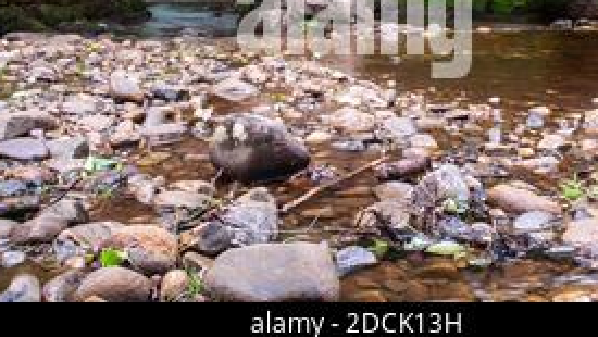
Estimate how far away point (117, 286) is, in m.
2.199
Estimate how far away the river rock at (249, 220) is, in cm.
275.4
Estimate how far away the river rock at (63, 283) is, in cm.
225.8
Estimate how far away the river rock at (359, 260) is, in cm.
251.8
